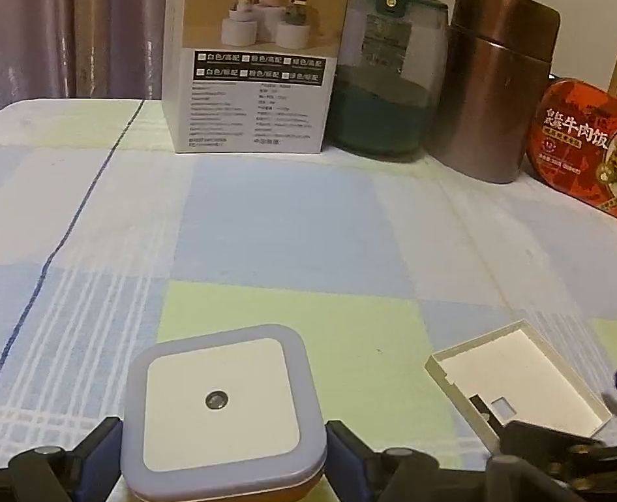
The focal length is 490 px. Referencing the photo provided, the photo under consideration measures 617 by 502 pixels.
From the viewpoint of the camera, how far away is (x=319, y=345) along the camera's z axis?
245mm

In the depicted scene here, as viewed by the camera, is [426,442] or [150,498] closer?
[150,498]

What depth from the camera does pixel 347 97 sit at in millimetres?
423

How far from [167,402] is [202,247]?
0.539 ft

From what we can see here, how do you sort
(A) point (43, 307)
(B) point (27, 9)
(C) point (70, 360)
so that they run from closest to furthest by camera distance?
1. (C) point (70, 360)
2. (A) point (43, 307)
3. (B) point (27, 9)

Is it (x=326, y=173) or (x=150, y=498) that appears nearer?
(x=150, y=498)

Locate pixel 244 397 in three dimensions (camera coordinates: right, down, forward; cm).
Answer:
(-1.8, 4.3, 14.0)

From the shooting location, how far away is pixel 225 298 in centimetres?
26.1

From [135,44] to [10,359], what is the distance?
114.7 centimetres

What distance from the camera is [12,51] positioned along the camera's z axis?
42.88 inches

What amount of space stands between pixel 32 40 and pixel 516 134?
3.972ft

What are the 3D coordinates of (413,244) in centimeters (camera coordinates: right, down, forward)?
(7.4, -0.6, 34.2)

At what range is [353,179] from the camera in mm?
410

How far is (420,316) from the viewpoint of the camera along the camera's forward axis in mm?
278

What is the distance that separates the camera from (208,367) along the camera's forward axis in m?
0.15

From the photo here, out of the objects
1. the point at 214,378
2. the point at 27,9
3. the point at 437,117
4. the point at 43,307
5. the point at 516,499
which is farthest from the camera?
the point at 27,9

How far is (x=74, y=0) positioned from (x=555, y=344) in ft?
4.09

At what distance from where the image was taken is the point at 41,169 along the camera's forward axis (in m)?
0.34

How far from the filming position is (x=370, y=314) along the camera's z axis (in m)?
0.27

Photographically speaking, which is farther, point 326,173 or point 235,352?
point 326,173

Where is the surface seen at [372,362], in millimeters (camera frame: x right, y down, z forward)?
(33, 55, 242)

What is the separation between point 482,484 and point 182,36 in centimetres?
35.2
